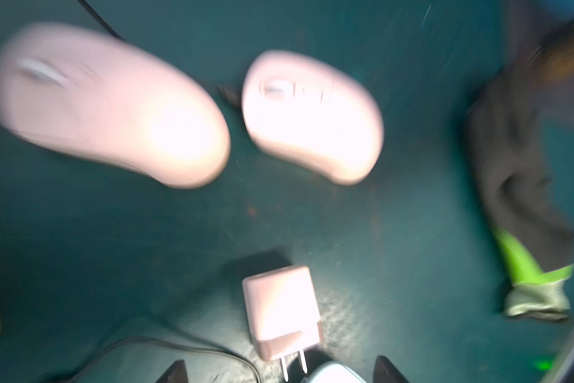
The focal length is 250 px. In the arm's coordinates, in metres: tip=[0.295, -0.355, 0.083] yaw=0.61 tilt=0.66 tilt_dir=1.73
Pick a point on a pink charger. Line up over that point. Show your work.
Pink charger: pixel (283, 313)
Spot straight below the gripper: (251, 325)
Error right in the image ≈ 0.018 m
Error up in the image ≈ 0.006 m
Image right, in the arm's axes = (cos(yaw), sin(yaw)) = (cos(0.61), sin(0.61)) = (0.820, 0.573)
Image up, in the arm's axes = (-sin(yaw), cos(yaw)) = (-0.573, 0.820)
Move = error right × image right + error up × image up = 0.018 × (0.820, 0.573) + 0.006 × (-0.573, 0.820) = (0.011, 0.015) m
New position = tip + move = (0.295, -0.355) + (0.011, 0.015) = (0.306, -0.340) m
Distance to move = √(0.011² + 0.015²) = 0.019 m
Lined up before moving (within 0.02 m)? 0.019 < 0.02, so yes
